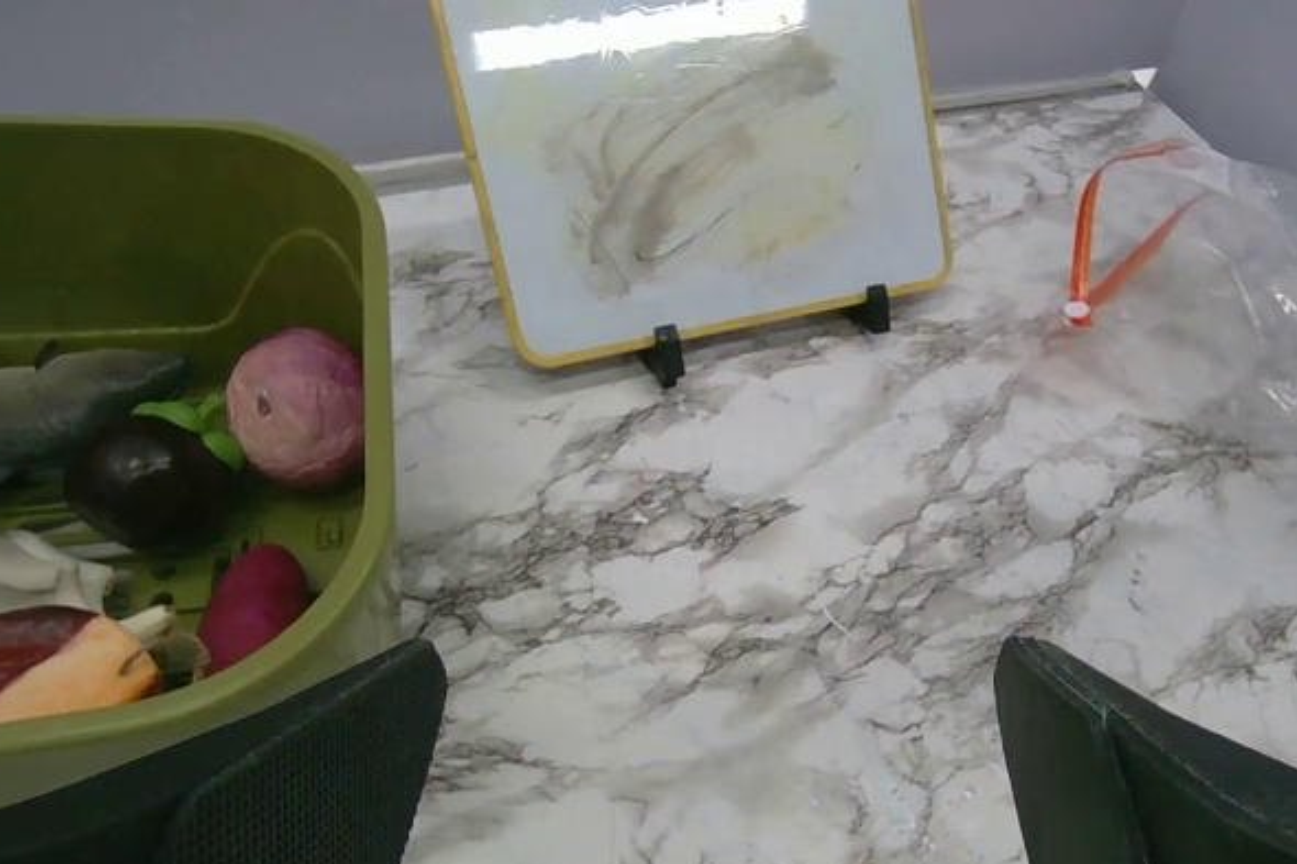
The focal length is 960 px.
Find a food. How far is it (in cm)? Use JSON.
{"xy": [293, 390], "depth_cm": 42.6}
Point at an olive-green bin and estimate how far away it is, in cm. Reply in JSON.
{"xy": [20, 231], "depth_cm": 40.7}
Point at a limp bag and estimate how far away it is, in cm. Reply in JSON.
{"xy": [1251, 313], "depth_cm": 70.5}
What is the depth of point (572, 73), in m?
0.522
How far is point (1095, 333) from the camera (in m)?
0.678
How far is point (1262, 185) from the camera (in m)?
0.710
